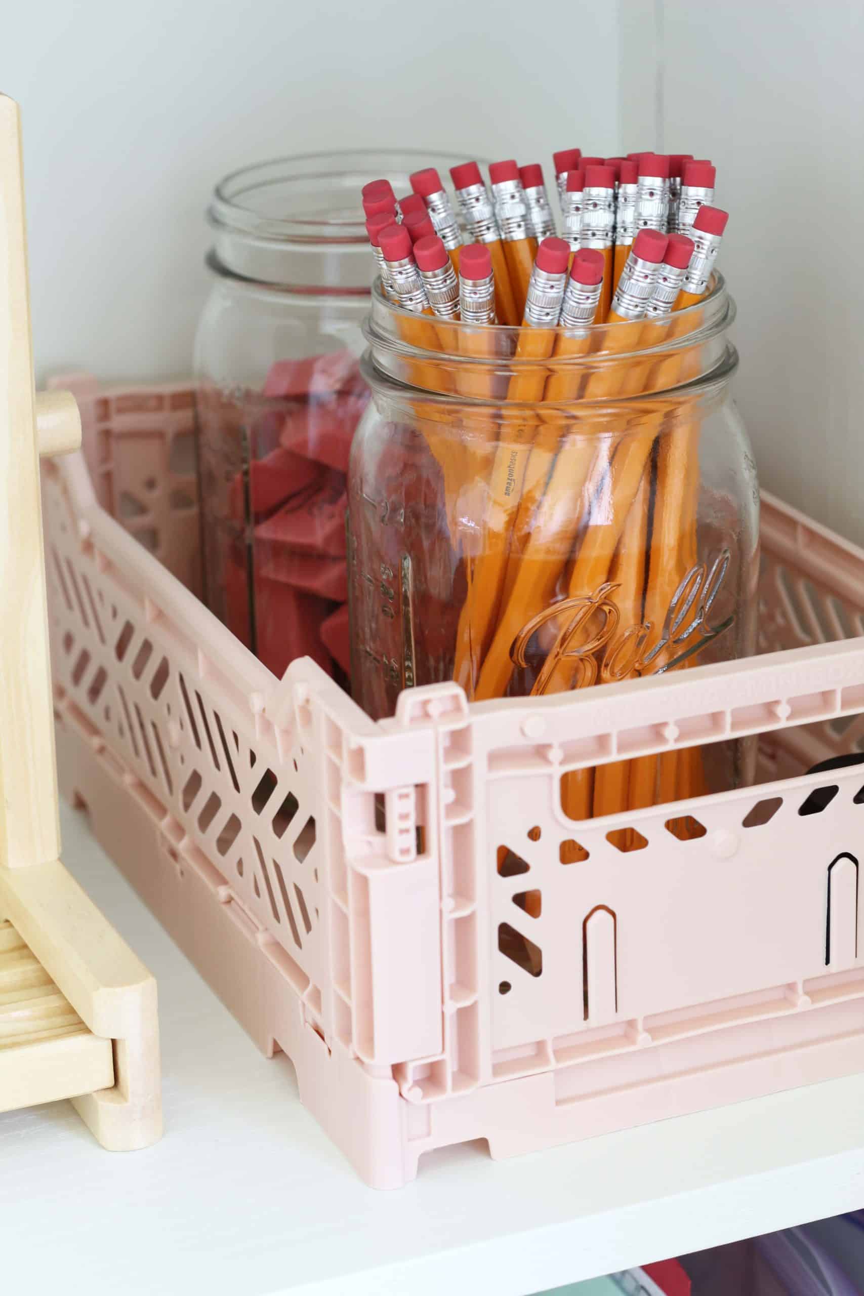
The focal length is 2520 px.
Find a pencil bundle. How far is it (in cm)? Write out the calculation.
Position in the image: (560, 419)
Opposite edges: (534, 165), (601, 813)
Apparent span = √((601 − 534)² + (813 − 165)²) = 651 px
Physical span ≈ 15.0 cm
Distance from the camera = focal length × physical span ÷ apparent span = 2520 × 15.0 ÷ 651 = 58.1 cm
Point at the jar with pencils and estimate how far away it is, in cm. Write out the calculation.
Position in the image: (554, 520)
Opposite edges: (465, 248), (675, 796)
Apparent span = √((675 − 465)² + (796 − 248)²) = 587 px
Physical span ≈ 13.7 cm
Distance from the camera = focal length × physical span ÷ apparent span = 2520 × 13.7 ÷ 587 = 58.8 cm
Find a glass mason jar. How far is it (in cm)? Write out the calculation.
Position in the image: (285, 397)
Opposite edges: (270, 665), (301, 160)
Apparent span = √((301 − 270)² + (665 − 160)²) = 506 px
Physical span ≈ 14.2 cm
Distance from the camera = focal length × physical span ÷ apparent span = 2520 × 14.2 ÷ 506 = 70.7 cm
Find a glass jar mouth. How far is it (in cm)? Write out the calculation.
Position in the image: (573, 375)
Opposite edges: (365, 359), (736, 354)
Apparent span = √((736 − 365)² + (359 − 354)²) = 371 px
Physical span ≈ 8.5 cm
Distance from the camera = focal length × physical span ÷ apparent span = 2520 × 8.5 ÷ 371 = 57.7 cm
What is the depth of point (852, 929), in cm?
58.4
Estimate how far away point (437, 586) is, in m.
0.60
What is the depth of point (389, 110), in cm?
77.6
